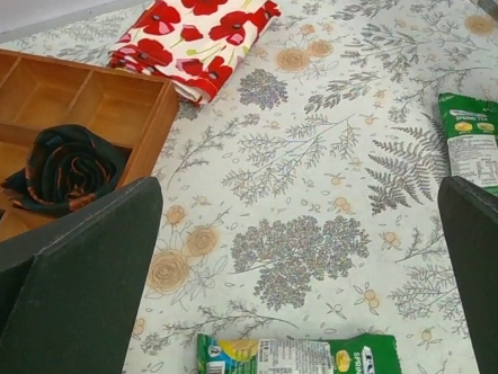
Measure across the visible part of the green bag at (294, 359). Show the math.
True size ≈ 16.3 cm
Edges: (197, 359), (398, 359)
Apparent size = 398 - 197 = 201 px
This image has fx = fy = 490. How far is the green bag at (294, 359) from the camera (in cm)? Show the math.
Distance = focal length · true size / apparent size = 490 · 16.3 / 201 = 39.7 cm
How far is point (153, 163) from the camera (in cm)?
50.2
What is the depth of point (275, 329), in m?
0.417
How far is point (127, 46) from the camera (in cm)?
55.6
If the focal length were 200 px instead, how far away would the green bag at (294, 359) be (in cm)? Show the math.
Distance = focal length · true size / apparent size = 200 · 16.3 / 201 = 16.2 cm
